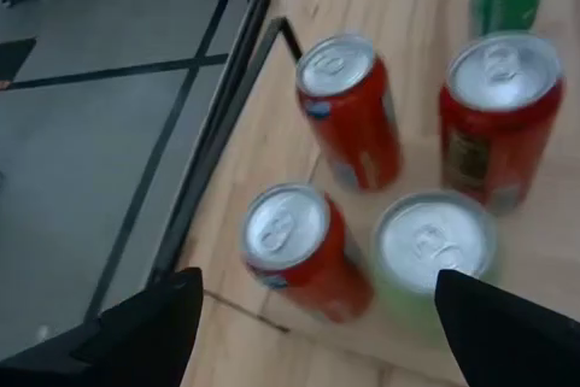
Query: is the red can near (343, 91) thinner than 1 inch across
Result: No
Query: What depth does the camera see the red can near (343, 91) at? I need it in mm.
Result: It's 248 millimeters away.
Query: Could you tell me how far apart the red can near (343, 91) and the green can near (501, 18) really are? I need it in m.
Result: Just about 0.257 meters.
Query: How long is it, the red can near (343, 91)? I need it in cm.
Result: Roughly 12.3 centimeters at its longest.
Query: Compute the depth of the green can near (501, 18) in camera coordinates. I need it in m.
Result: About 0.388 meters from the camera.
